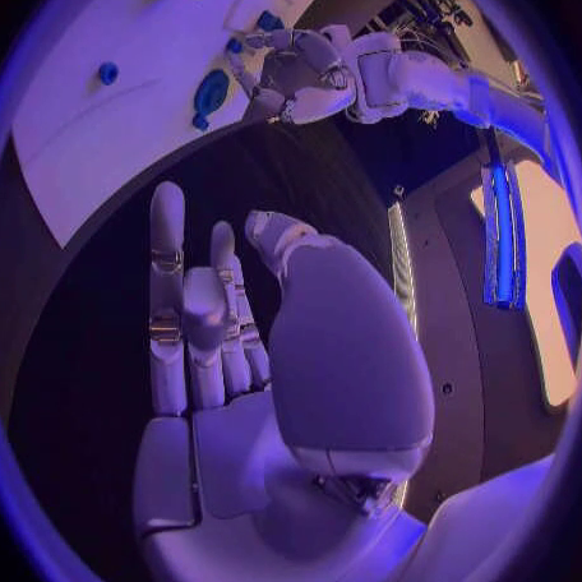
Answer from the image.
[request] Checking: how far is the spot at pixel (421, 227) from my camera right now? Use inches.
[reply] Its depth is about 66.4 inches.
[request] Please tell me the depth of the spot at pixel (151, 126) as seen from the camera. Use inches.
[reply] 4.9 inches.
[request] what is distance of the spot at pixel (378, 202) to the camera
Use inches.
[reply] 80.8 inches or so.
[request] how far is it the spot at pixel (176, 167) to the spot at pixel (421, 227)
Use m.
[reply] Around 2.337 metres.
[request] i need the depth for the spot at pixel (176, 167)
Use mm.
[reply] Depth: 240 millimetres.
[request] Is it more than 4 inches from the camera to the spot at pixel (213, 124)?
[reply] Yep.
